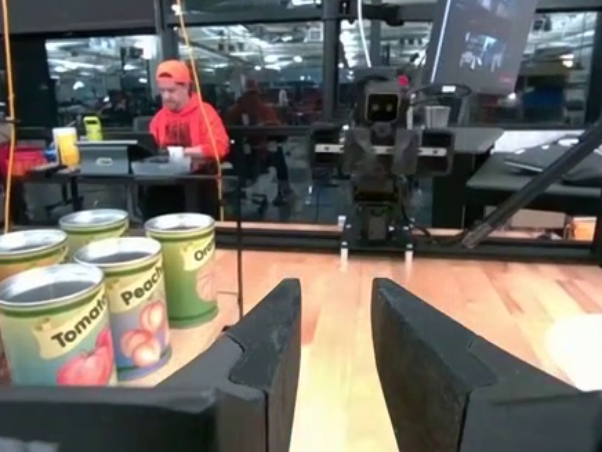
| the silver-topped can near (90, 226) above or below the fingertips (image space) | above |
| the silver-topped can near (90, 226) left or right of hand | left |
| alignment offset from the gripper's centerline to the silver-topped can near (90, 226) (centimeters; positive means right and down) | -21.0, 10.2 |
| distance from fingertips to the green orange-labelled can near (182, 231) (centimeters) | 33.1 |
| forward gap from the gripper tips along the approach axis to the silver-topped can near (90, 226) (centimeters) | 31.2 |
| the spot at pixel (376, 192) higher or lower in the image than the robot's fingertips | higher |
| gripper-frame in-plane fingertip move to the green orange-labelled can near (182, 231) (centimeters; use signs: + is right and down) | -11.4, 10.1 |
